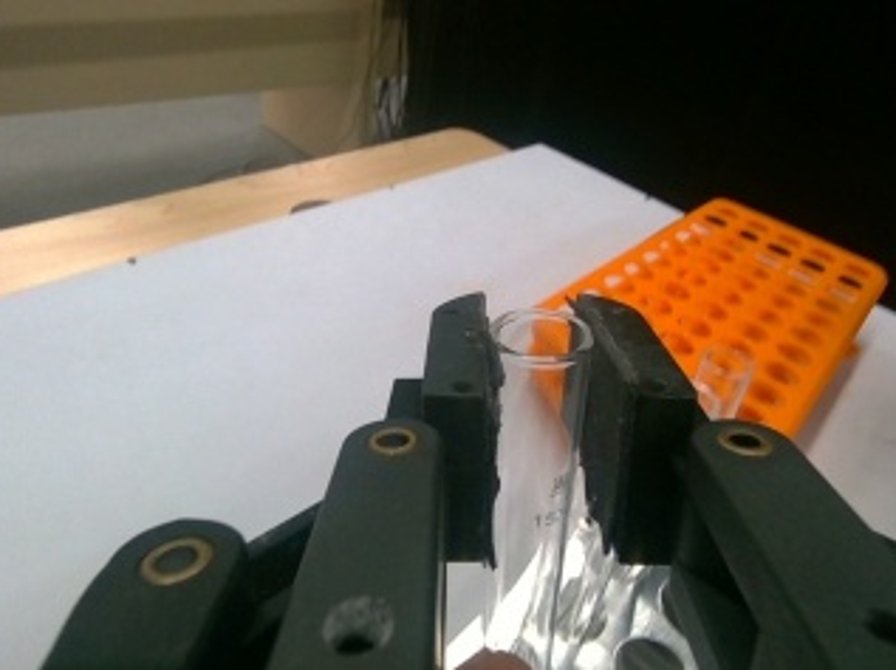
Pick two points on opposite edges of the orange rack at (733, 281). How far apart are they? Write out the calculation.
True size ≈ 12.4 cm
Edge pixels: (639, 244), (841, 358)
Apparent size = √((841 - 639)² + (358 - 244)²) = 232 px
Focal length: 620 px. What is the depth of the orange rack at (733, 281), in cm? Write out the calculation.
Distance from the camera = focal length × true size / apparent size = 620 × 12.4 / 232 = 33.1 cm
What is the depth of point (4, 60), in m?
1.240
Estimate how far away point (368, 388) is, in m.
0.304
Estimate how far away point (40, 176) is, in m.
1.648
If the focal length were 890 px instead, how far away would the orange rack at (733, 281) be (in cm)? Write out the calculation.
Distance from the camera = focal length × true size / apparent size = 890 × 12.4 / 232 = 47.6 cm
